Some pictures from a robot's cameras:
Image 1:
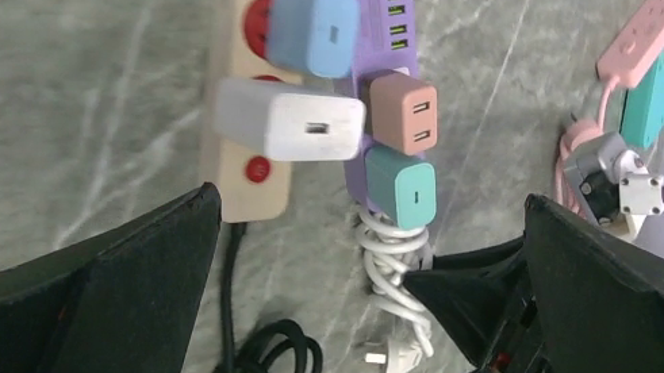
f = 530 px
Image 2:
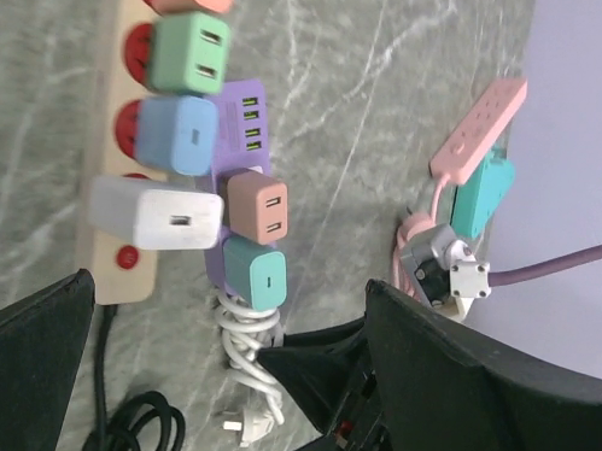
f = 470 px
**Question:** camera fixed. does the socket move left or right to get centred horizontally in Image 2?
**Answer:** Left

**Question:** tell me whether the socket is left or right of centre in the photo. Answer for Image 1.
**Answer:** Right

